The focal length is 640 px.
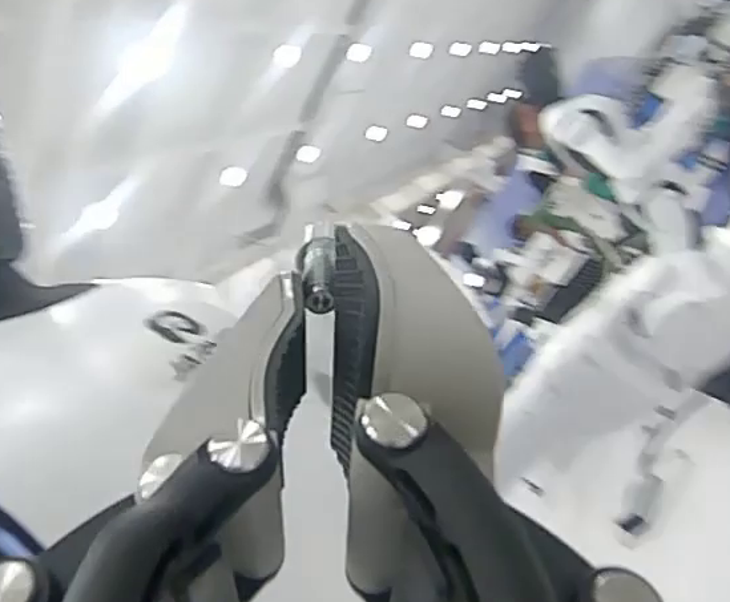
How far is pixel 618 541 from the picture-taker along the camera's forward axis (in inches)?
102.81

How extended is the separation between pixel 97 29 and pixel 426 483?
16.447ft

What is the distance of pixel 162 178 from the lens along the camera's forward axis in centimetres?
581.3

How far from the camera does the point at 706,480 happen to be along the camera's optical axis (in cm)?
244.0

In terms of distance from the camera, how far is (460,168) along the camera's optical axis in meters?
8.653

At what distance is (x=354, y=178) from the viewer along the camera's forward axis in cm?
852.0

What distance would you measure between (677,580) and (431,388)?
7.974 ft

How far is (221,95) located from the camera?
18.942ft

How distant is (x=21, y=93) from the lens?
4107 mm

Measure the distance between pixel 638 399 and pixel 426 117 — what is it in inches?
333.59

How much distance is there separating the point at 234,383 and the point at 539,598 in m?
0.053

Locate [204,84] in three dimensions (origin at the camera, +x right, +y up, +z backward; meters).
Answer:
(-1.378, 1.952, -5.492)

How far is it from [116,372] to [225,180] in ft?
21.474

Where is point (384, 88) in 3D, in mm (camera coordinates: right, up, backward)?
(324, 2694, -7969)

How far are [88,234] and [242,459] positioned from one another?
585.4 centimetres

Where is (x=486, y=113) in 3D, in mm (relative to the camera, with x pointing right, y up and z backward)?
(1747, 2627, -8959)

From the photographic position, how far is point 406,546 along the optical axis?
0.088 meters

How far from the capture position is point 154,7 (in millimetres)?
4556
